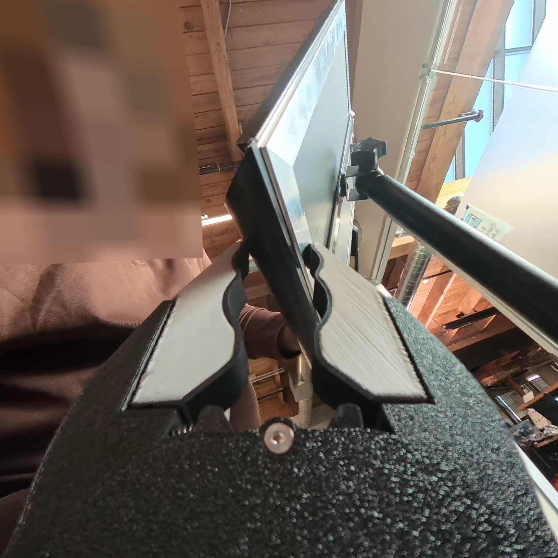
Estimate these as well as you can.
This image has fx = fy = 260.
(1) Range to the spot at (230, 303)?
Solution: 10 centimeters
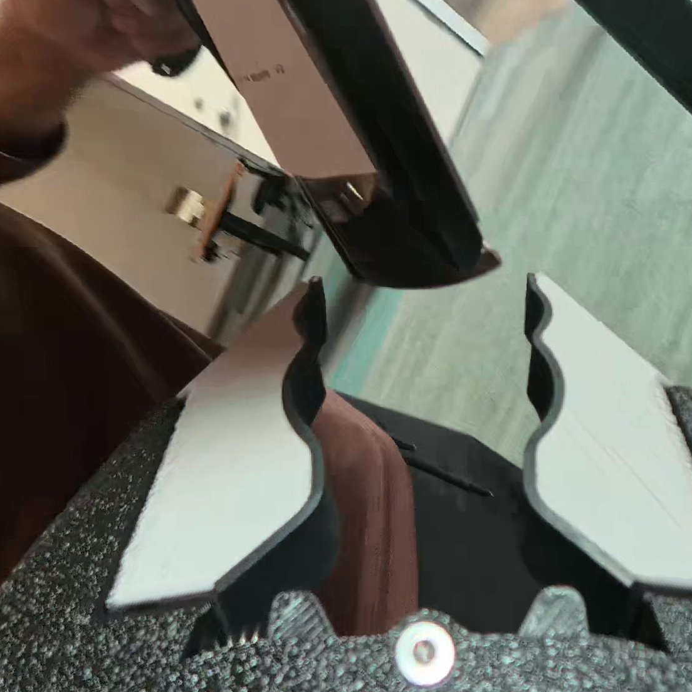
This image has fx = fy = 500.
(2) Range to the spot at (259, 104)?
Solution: 12 centimeters
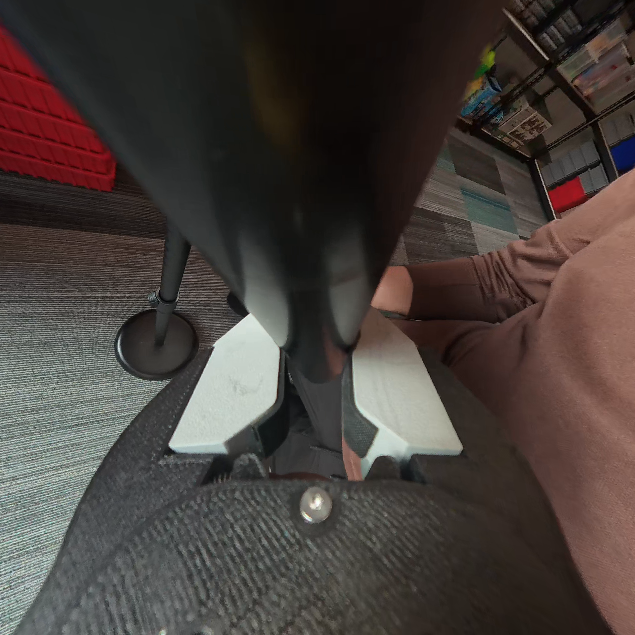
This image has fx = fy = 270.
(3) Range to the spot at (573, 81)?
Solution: 237 centimeters
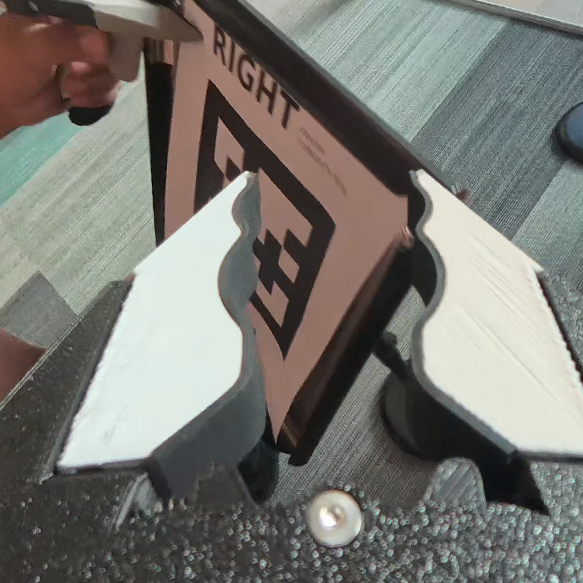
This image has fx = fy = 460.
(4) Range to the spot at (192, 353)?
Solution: 8 centimeters
